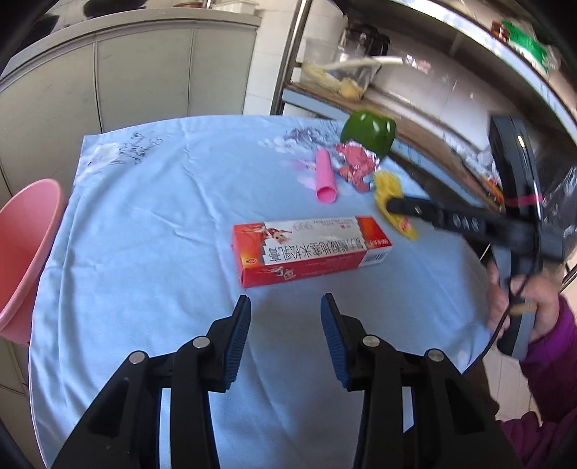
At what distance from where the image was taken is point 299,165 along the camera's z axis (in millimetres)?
286

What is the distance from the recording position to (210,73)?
71.4 centimetres

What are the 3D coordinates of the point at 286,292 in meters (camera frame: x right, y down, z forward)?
(0.000, 0.036, 0.165)

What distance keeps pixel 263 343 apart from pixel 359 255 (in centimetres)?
10.4

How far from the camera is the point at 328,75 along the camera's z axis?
0.504m

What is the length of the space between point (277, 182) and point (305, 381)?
0.206 m

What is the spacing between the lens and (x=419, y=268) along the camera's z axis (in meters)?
0.212

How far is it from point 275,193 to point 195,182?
88 millimetres

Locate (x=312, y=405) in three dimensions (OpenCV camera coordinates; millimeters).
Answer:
(16, 102, 114)

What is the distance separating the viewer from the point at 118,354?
102 millimetres

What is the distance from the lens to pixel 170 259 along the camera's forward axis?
159 millimetres

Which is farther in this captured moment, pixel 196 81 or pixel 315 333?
pixel 196 81

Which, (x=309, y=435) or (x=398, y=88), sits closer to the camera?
(x=309, y=435)

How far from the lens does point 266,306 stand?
0.154 meters

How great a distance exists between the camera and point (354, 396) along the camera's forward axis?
12.1cm

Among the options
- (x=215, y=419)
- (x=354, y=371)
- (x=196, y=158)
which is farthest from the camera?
(x=196, y=158)

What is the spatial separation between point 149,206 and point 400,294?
254 mm
